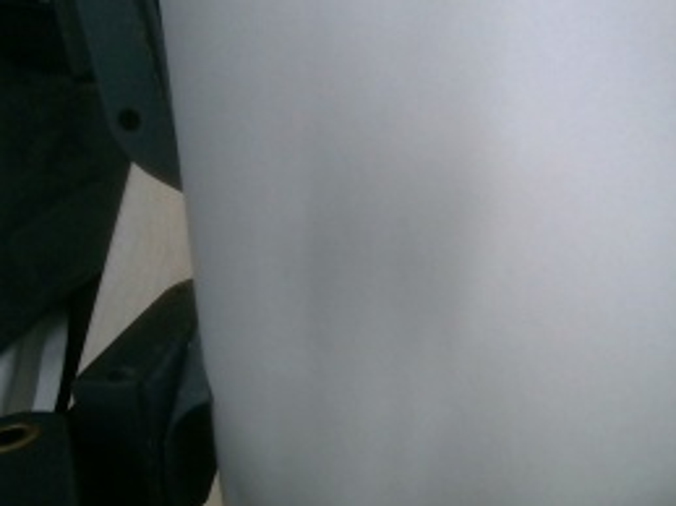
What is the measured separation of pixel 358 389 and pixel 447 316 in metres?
0.01

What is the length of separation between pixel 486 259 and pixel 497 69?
0.056 ft

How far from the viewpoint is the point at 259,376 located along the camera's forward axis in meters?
0.06

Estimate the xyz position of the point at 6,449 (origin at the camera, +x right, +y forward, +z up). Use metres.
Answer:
(-0.036, 0.064, -0.021)

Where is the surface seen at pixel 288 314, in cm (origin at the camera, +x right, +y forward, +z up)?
(-0.5, 5.8, -0.6)

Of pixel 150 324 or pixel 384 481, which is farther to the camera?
pixel 150 324

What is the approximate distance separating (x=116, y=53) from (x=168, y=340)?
0.04 meters

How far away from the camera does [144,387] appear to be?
0.07 m

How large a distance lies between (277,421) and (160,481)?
18mm

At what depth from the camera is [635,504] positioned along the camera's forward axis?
0.06 m

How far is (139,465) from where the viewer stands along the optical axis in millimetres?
67

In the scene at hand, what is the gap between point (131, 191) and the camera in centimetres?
17.7

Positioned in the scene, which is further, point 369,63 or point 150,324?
point 150,324

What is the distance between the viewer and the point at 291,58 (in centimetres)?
5.3

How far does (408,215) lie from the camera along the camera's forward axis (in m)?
0.05

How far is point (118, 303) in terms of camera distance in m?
0.17

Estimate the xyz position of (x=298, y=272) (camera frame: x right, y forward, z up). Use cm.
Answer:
(-0.4, 5.7, -0.2)

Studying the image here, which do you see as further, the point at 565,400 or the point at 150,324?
the point at 150,324

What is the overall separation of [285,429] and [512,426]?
0.94 inches

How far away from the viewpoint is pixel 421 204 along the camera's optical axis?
2.05 inches
